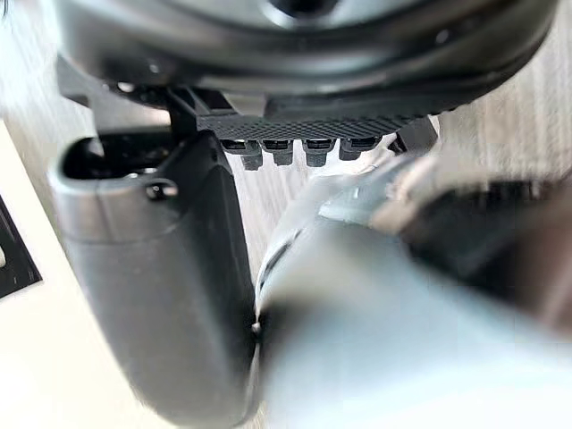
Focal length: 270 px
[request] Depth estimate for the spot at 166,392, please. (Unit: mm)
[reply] 60 millimetres
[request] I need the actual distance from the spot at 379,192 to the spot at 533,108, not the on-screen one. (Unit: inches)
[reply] 22.3 inches
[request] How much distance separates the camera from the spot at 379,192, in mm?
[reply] 98 millimetres
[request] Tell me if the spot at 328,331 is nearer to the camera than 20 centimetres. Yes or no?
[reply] yes
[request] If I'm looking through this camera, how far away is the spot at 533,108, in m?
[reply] 0.467 metres
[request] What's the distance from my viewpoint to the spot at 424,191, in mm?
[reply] 96 millimetres
